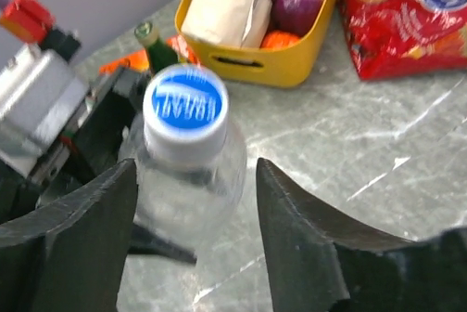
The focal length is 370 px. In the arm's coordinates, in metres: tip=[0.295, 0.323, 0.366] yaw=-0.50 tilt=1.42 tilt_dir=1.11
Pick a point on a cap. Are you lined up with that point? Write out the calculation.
Cap: at (185, 98)
Spot straight below the gripper: (194, 167)
Offset right in the image ≈ 0.009 m (measured in the arm's xy plane; from this camera angle, the point appears left of the landing spot)
Offset up in the image ≈ 0.009 m
Image right, in the arm's axes = (cos(yaw), sin(yaw)) = (cos(-0.50), sin(-0.50)) = (0.878, -0.479)
Image up, in the arm's axes = (-sin(yaw), cos(yaw)) = (0.479, 0.878)
Move = offset right × image right + offset up × image up = 0.009 × (0.878, -0.479) + 0.009 × (0.479, 0.878) = (0.012, 0.004) m
New position = tip + move = (0.295, 0.323) + (0.012, 0.004) = (0.307, 0.327) m
Length of the move = √(0.012² + 0.004²) = 0.013 m
Lined up (within 0.02 m)? 0.013 < 0.02, so yes
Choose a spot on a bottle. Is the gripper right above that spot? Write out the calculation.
Bottle: at (185, 143)
Spot straight below the gripper: (194, 167)
Offset right in the image ≈ 0.007 m (measured in the arm's xy plane; from this camera angle, the point appears left of the landing spot)
Offset up in the image ≈ -0.005 m (measured in the arm's xy plane; from this camera angle, the point appears above the landing spot)
Image right, in the arm's axes = (cos(yaw), sin(yaw)) = (cos(-0.50), sin(-0.50)) = (0.878, -0.479)
Image up, in the arm's axes = (-sin(yaw), cos(yaw)) = (0.479, 0.878)
Move = offset right × image right + offset up × image up = 0.007 × (0.878, -0.479) + (-0.005) × (0.479, 0.878) = (0.004, -0.008) m
New position = tip + move = (0.295, 0.323) + (0.004, -0.008) = (0.299, 0.315) m
Length of the move = √(0.004² + (-0.008)²) = 0.009 m
Lined up (within 0.02 m)? 0.009 < 0.02, so yes
